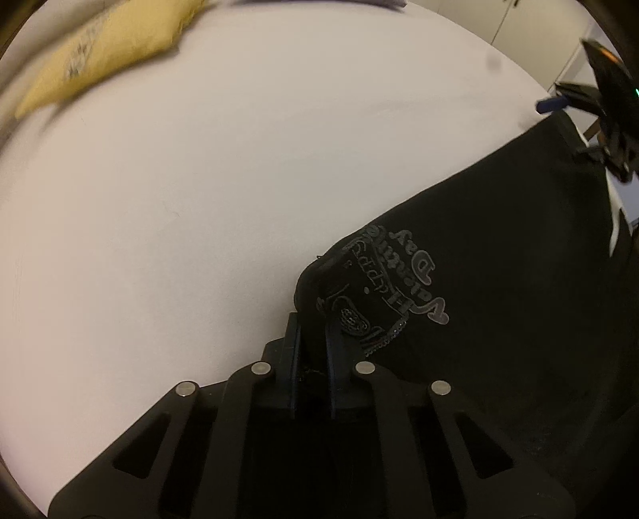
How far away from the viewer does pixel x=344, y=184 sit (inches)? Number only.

5.5

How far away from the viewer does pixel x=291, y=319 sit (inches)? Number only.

4.3

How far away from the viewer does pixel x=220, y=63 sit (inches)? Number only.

7.2

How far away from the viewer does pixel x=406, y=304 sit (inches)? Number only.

4.8

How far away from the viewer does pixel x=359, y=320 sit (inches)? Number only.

4.7

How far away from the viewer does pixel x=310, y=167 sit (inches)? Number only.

5.6

